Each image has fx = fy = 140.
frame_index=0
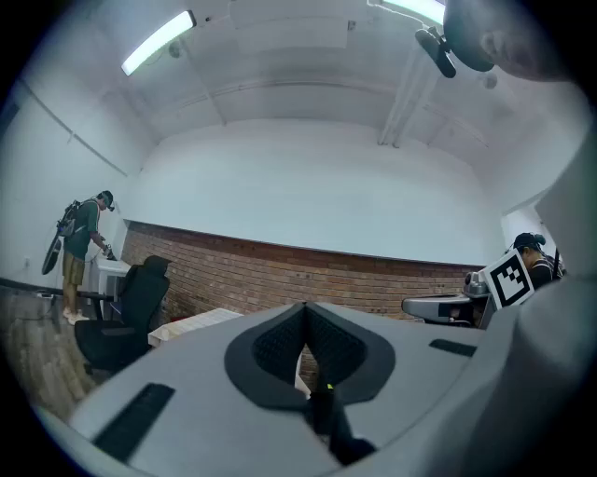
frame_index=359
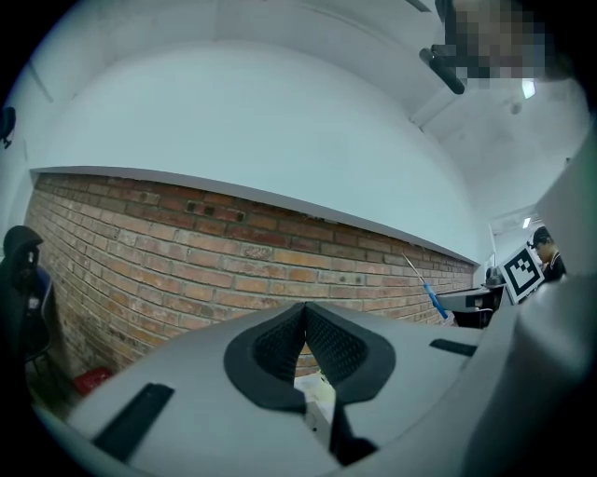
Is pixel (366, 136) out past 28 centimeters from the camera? yes
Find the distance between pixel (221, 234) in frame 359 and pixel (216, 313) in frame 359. 27.5 centimeters
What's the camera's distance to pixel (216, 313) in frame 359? 40.2 centimeters
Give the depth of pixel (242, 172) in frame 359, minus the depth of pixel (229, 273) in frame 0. -84.1 centimeters
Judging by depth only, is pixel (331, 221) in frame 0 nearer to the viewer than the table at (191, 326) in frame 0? no
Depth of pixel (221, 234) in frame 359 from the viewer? 45.9 centimeters
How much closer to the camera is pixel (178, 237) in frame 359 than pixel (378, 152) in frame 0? 96.9 centimeters
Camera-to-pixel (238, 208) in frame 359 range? 49.3 centimeters
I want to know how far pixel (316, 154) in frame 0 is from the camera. 137.4 centimeters
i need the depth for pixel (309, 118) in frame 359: 49.7 centimeters
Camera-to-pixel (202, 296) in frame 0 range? 115.5 centimeters
